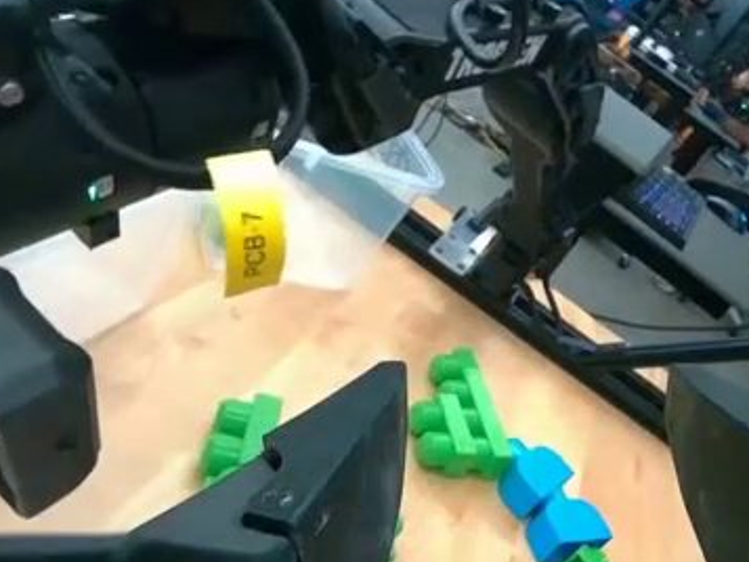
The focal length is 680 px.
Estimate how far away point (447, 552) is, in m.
0.497
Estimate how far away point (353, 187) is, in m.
0.569
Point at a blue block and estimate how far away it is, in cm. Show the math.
Pixel: (538, 474)
Edge pixels: (523, 519), (544, 447)
Size in the image = √((544 − 523)² + (519 − 447)²) = 75 px
Actual size ≈ 6.5 cm
Depth = focal length × actual size / size in the image = 680 × 6.5 / 75 = 58.9 cm
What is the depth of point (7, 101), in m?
0.166
